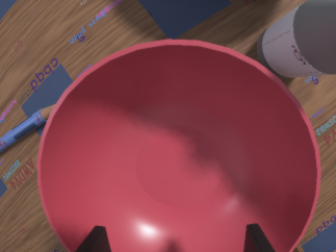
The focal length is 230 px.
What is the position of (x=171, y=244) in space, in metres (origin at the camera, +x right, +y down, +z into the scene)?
(0.002, 0.108, 0.188)

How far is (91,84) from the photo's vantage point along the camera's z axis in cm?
13.3

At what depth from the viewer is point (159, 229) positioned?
19.5 centimetres

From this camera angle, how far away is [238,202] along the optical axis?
185mm

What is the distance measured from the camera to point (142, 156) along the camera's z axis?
19.6 centimetres

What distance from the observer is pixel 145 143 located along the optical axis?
19.4 centimetres

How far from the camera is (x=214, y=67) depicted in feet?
0.451

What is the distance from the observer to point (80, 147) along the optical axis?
0.165m

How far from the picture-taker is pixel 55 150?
0.471ft

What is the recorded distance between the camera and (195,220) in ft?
0.648
